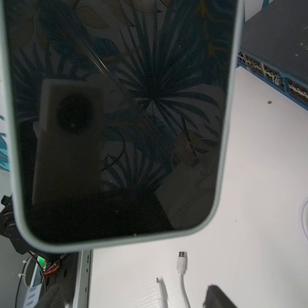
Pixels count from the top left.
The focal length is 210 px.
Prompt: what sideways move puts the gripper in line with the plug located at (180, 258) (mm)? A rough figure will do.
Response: Should be 59 mm right.

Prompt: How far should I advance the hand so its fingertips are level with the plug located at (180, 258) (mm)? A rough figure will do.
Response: I'd say 137 mm.

